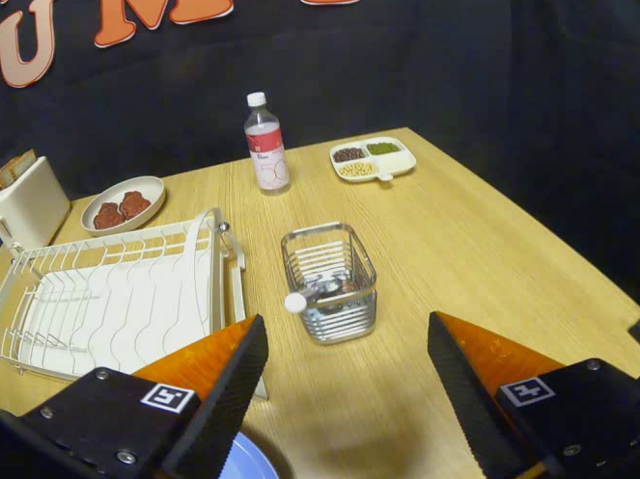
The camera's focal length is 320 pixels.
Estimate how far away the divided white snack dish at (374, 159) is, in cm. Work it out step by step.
Real size: about 15.3 cm
Edges: (332, 165), (413, 156)
Size in pixels = sqrt((413 - 332)^2 + (165 - 156)^2) = 81 px
Distance = focal length * real size / size in pixels = 320 * 15.3 / 81 = 60.4 cm
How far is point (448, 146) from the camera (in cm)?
87.3
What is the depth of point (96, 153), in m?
0.63
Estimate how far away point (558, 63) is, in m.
0.57
